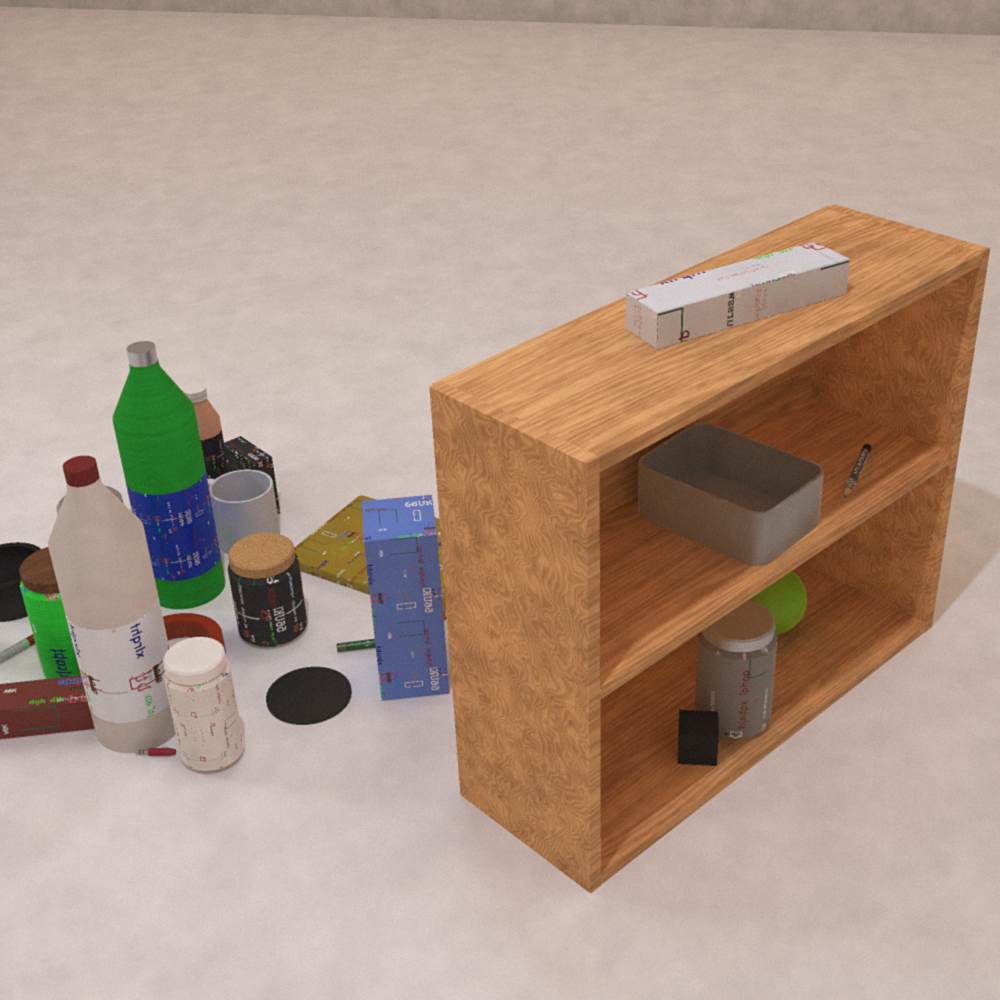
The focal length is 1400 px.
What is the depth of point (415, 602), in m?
1.394
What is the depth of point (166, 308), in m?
2.323
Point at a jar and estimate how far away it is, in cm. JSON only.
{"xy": [203, 704], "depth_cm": 132.6}
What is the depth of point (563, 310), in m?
2.253
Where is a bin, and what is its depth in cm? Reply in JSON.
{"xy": [735, 481], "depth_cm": 135.9}
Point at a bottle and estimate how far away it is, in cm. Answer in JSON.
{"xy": [111, 611], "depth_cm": 131.2}
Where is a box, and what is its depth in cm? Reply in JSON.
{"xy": [735, 294], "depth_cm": 115.5}
